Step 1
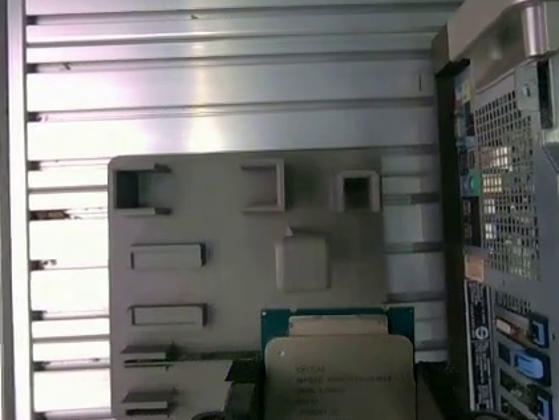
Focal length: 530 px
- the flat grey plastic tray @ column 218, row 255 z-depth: 16.5 inches.
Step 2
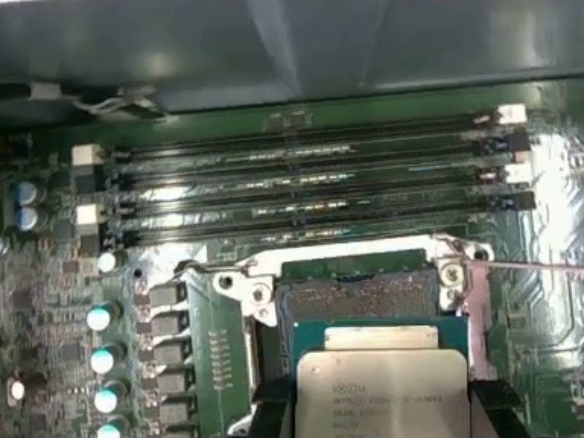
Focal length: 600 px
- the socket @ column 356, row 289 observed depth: 8.7 inches.
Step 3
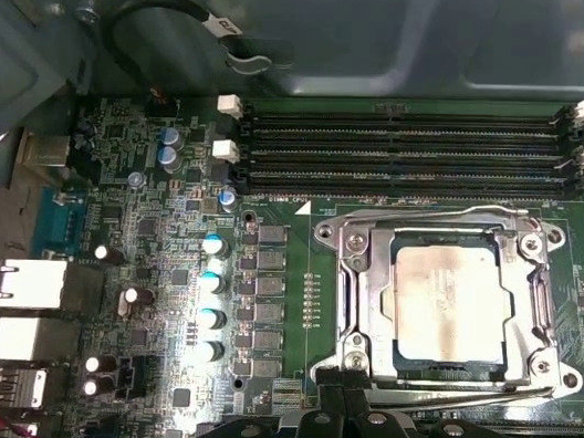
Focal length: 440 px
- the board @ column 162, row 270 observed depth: 7.3 inches.
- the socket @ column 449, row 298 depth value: 6.5 inches.
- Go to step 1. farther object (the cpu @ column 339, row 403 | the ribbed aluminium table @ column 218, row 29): The ribbed aluminium table.
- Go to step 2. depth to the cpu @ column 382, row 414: 5.8 inches.
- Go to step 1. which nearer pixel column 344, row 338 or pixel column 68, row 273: Pixel column 344, row 338.
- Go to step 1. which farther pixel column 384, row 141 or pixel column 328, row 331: Pixel column 384, row 141.
